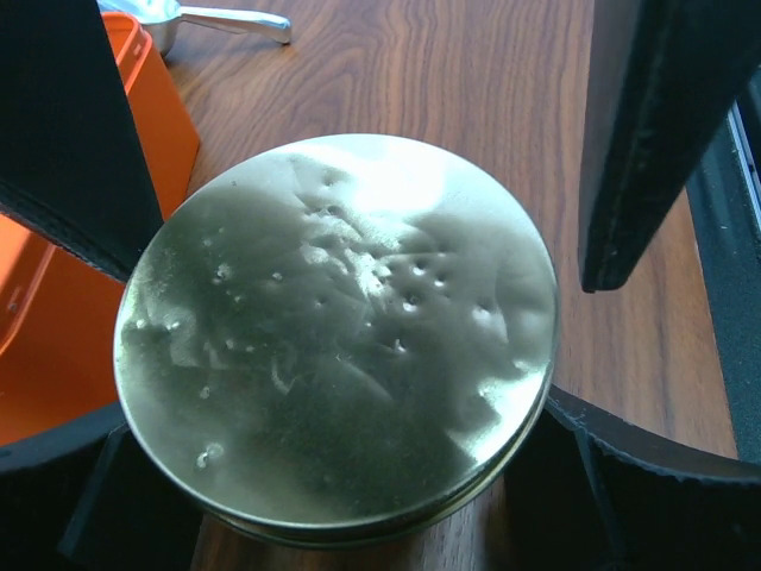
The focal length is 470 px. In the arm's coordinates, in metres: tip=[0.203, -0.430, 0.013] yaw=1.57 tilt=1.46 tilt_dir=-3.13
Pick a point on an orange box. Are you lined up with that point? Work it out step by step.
Orange box: pixel (60, 306)
Spot straight below the gripper: (362, 365)
Error right in the image ≈ -0.082 m
Error up in the image ≈ 0.006 m
Image right, in the arm's axes = (cos(yaw), sin(yaw)) = (cos(1.57), sin(1.57)) = (0.001, 1.000)
Image up, in the arm's axes = (-sin(yaw), cos(yaw)) = (-1.000, 0.001)
Move = error right · image right + error up · image up = -0.082 · (0.001, 1.000) + 0.006 · (-1.000, 0.001) = (-0.006, -0.082) m
Target = tip + move = (0.203, -0.430) + (-0.006, -0.082) = (0.197, -0.512) m
Distance to move = √((-0.006)² + (-0.082)²) = 0.082 m
Lined up (within 0.02 m)? 0.082 ≥ 0.02, so no
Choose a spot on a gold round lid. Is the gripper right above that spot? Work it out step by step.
Gold round lid: pixel (337, 324)
Spot straight below the gripper: (362, 365)
Error right in the image ≈ 0.007 m (measured parallel to the ground, though from here the point appears left of the landing spot)
Error up in the image ≈ -0.024 m (measured parallel to the ground, though from here the point appears above the landing spot)
Image right, in the arm's axes = (cos(yaw), sin(yaw)) = (cos(1.57), sin(1.57)) = (0.001, 1.000)
Image up, in the arm's axes = (-sin(yaw), cos(yaw)) = (-1.000, 0.001)
Move = error right · image right + error up · image up = 0.007 · (0.001, 1.000) + (-0.024) · (-1.000, 0.001) = (0.024, 0.007) m
Target = tip + move = (0.203, -0.430) + (0.024, 0.007) = (0.227, -0.423) m
Distance to move = √(0.024² + 0.007²) = 0.025 m
Lined up (within 0.02 m)? 0.025 ≥ 0.02, so no
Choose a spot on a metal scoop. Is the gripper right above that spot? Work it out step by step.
Metal scoop: pixel (236, 23)
Spot straight below the gripper: (362, 365)
Error right in the image ≈ -0.084 m
Error up in the image ≈ 0.236 m
Image right, in the arm's axes = (cos(yaw), sin(yaw)) = (cos(1.57), sin(1.57)) = (0.001, 1.000)
Image up, in the arm's axes = (-sin(yaw), cos(yaw)) = (-1.000, 0.001)
Move = error right · image right + error up · image up = -0.084 · (0.001, 1.000) + 0.236 · (-1.000, 0.001) = (-0.236, -0.084) m
Target = tip + move = (0.203, -0.430) + (-0.236, -0.084) = (-0.033, -0.514) m
Distance to move = √((-0.236)² + (-0.084)²) = 0.251 m
Lined up (within 0.02 m)? 0.251 ≥ 0.02, so no
